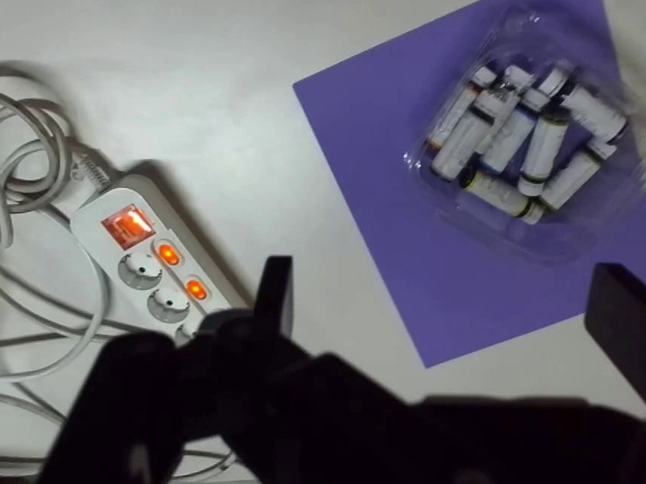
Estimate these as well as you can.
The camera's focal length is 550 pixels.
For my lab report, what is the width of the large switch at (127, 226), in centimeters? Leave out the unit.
3.6
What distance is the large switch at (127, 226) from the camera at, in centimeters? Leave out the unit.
47.4
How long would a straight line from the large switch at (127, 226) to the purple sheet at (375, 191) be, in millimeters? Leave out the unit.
220
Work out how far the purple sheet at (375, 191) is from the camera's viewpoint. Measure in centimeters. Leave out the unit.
50.6
